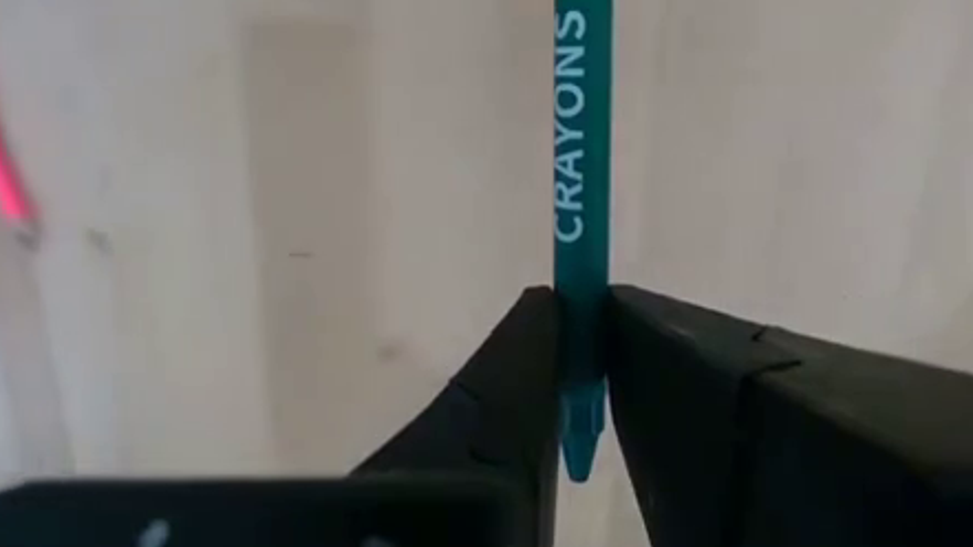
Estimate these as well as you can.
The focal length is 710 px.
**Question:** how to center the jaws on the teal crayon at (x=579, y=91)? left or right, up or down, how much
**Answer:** 2 millimetres left, 35 millimetres up

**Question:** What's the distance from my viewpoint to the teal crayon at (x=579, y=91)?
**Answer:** 96 millimetres

